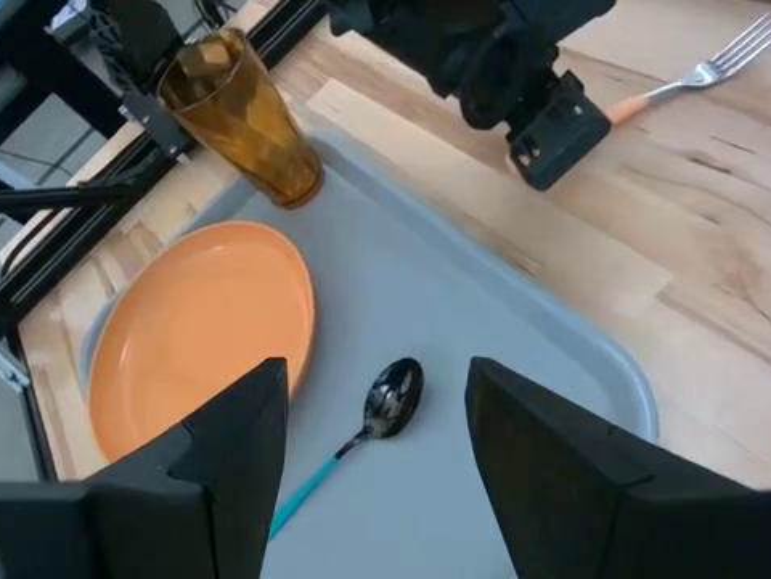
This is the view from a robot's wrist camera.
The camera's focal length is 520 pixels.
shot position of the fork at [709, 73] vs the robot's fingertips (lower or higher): higher
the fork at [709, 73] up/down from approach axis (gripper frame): up 3.0 inches
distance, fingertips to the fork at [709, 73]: 17.1 inches
